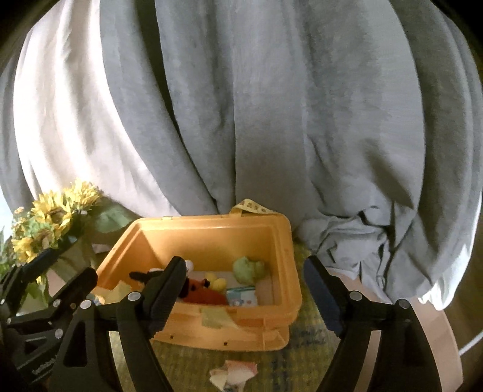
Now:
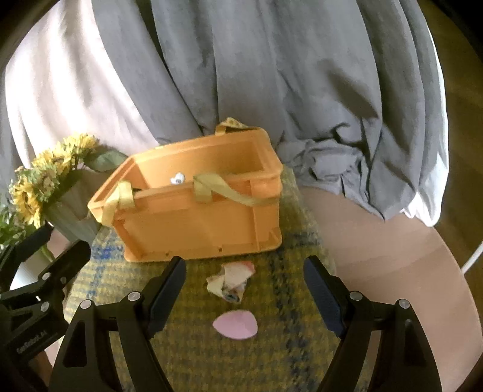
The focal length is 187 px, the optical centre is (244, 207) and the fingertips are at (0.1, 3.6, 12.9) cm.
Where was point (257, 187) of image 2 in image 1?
[270, 322]
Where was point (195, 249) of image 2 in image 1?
[200, 338]
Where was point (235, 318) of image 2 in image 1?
out of view
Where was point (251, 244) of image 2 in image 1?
[257, 342]
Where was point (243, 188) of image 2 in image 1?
[255, 323]
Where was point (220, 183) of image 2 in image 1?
[231, 323]
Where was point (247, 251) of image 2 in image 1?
[253, 350]
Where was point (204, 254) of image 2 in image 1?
[209, 345]
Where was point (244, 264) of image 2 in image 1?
[247, 366]
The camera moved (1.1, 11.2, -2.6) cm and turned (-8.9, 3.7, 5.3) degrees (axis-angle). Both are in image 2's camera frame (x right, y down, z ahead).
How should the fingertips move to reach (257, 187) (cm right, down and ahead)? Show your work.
Same point in image 1: (270, 322)
Lens distortion: too large to triangulate
Depth ≈ 21.3 cm
Right of the camera = (x − centre x) × depth / focal length = (257 − 244) × 21.3 / 187 = 1.5 cm
Down from the camera = (y − centre y) × depth / focal length = (187 − 207) × 21.3 / 187 = -2.3 cm
From the fingertips = (right, down, depth) − fingertips = (1.5, -2.3, 21.3) − (0.1, 3.6, 12.9) = (1.4, -5.9, 8.4) cm
Between the fingers? no
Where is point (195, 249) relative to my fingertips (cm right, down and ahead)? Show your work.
Same point in image 1: (200, 338)
Lens distortion: too large to triangulate
Depth ≈ 29.6 cm
Right of the camera ≈ -8.1 cm
Down from the camera ≈ 7.0 cm
From the fingertips = (right, down, depth) − fingertips = (-8.1, 7.0, 29.6) − (0.1, 3.6, 12.9) = (-8.2, 3.4, 16.7) cm
Between the fingers? no
